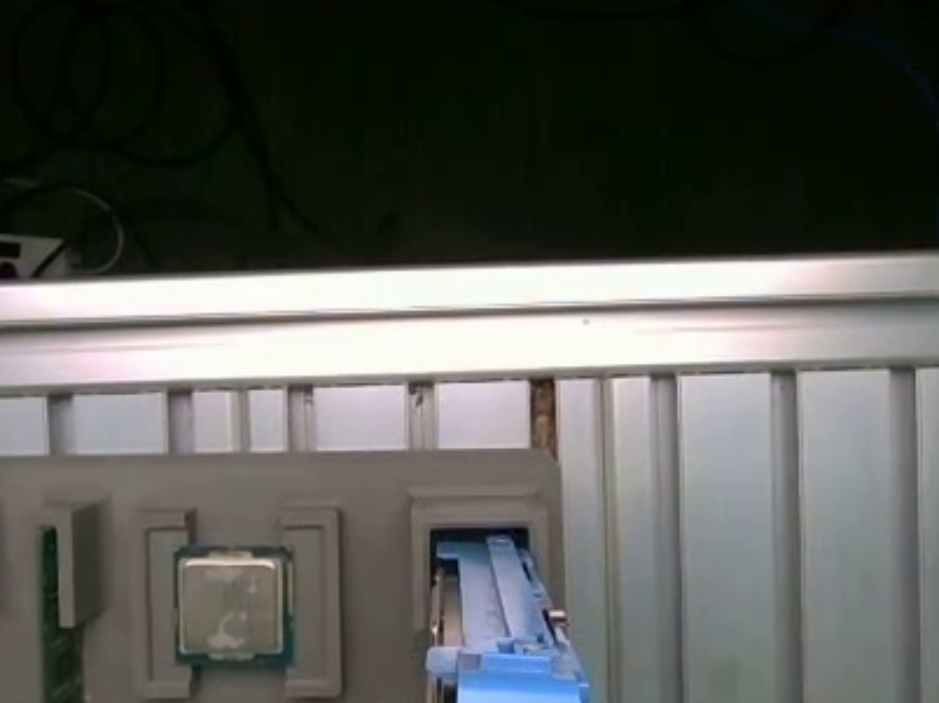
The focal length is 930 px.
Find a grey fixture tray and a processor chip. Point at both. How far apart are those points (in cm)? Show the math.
Grey fixture tray: at (356, 503), depth: about 29.6 cm
Processor chip: at (232, 603), depth: about 28.6 cm
Gap across the image: about 4.8 cm
Depth gap = 29.6 - 28.6 = 1.0 cm
Distance = sqrt(gap across the image^2 + depth gap^2) = sqrt(4.8^2 + 1.0^2) = 4.9 cm
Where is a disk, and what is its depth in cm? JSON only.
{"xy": [491, 629], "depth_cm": 18.1}
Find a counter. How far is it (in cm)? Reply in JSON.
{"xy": [823, 594], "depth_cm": 30.8}
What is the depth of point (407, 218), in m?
1.146
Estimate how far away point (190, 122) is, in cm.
114.6
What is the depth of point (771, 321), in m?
0.305
